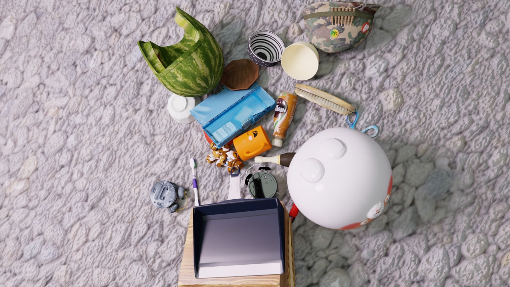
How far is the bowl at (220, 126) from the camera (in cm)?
117.7
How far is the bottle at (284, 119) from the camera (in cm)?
112.1
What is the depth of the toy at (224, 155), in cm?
114.5
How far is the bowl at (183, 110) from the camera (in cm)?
120.6
